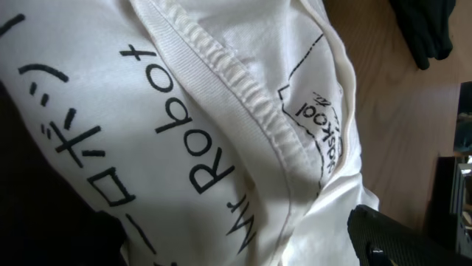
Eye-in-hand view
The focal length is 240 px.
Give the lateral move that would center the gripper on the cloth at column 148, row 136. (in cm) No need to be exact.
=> That's 3 cm to the left.
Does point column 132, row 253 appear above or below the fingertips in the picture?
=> In the picture, point column 132, row 253 is below the fingertips.
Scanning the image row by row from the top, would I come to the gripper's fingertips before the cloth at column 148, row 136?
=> No.
